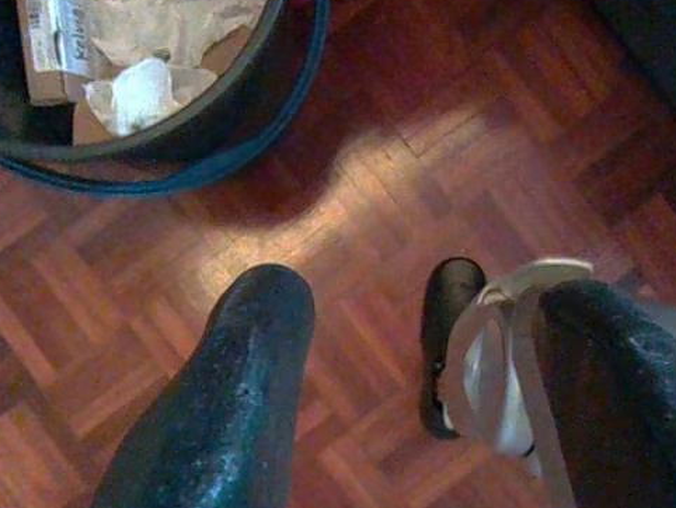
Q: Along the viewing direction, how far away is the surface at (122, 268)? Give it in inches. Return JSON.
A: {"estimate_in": 26.0}
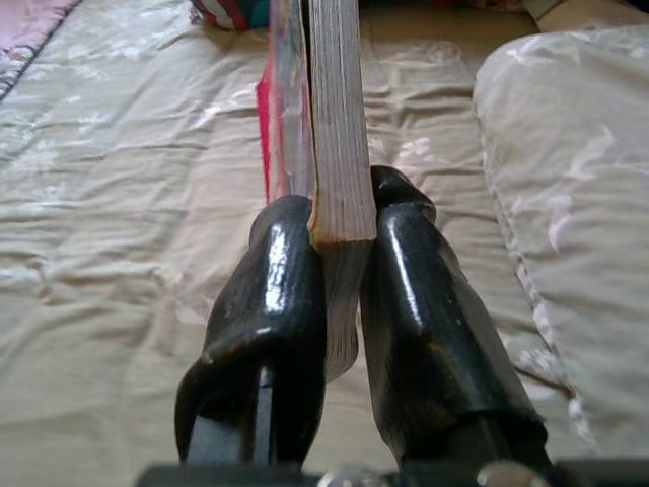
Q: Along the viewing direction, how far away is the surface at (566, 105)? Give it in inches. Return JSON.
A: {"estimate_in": 17.0}
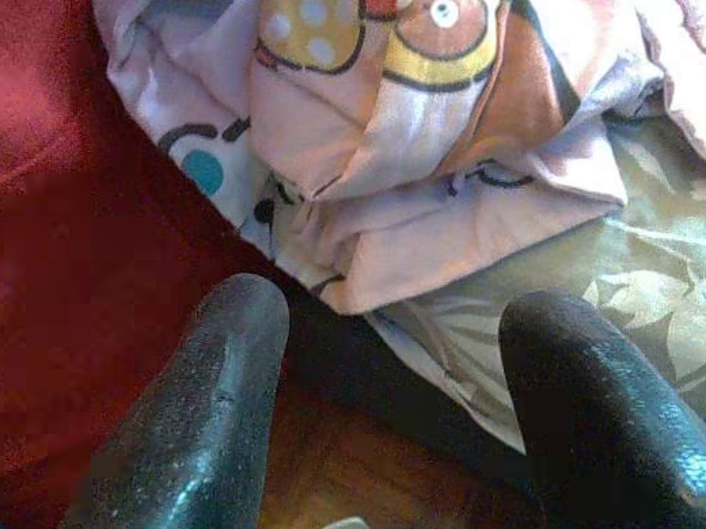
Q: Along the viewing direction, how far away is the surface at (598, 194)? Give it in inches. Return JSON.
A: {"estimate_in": 11.5}
